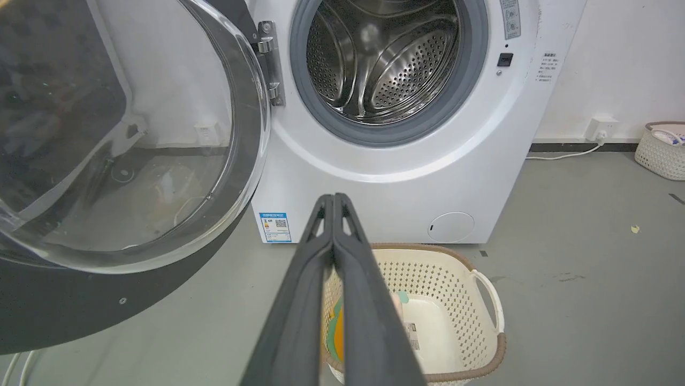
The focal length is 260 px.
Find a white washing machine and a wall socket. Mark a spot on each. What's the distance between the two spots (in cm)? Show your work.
White washing machine: at (396, 140), depth ≈ 54.1 cm
Wall socket: at (602, 125), depth ≈ 99.5 cm
Gap in the image plane ≈ 95.3 cm
Depth gap = 99.5 - 54.1 = 45.4 cm
Straight-line distance = √(gap in the image plane² + depth gap²) = √(95.3² + 45.4²) = 105.6 cm
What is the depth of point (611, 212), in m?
0.803
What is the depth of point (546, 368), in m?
0.476
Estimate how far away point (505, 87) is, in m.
0.469
